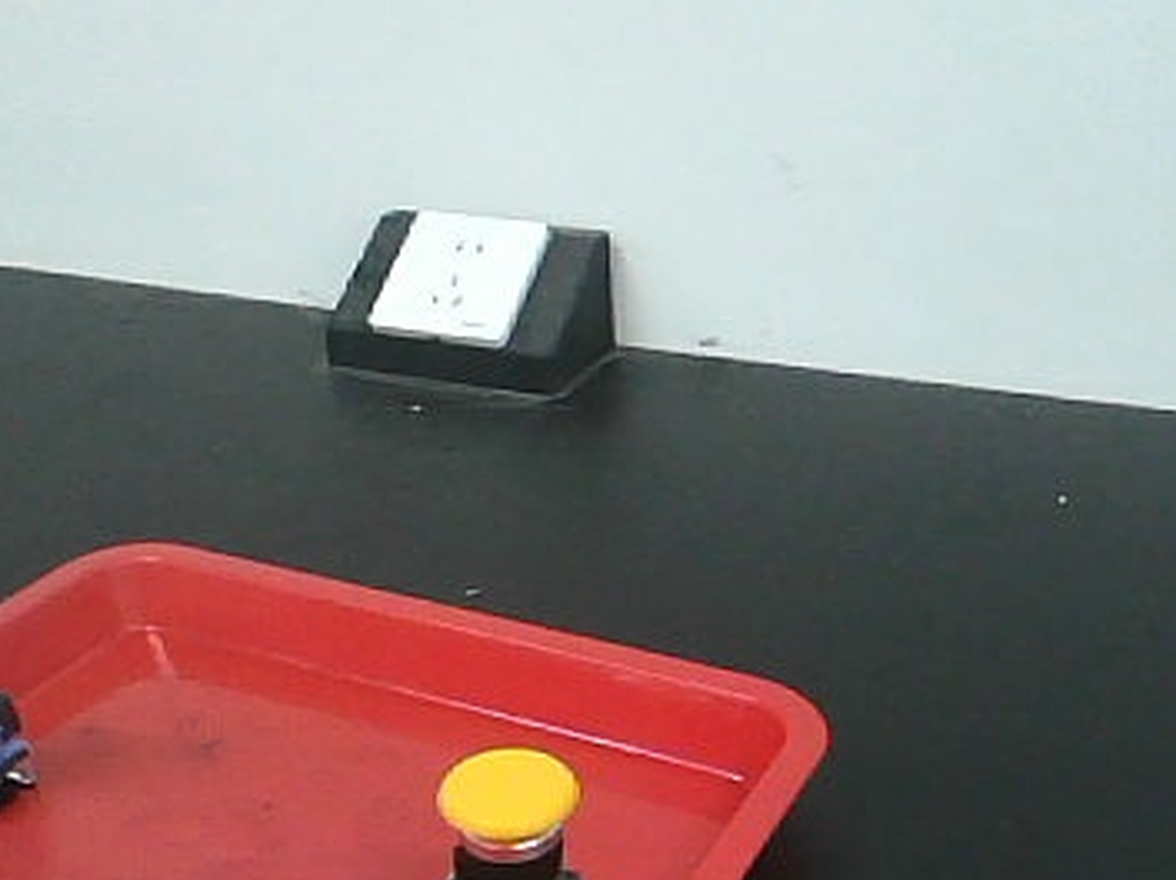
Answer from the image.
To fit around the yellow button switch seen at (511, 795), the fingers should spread 38 mm.
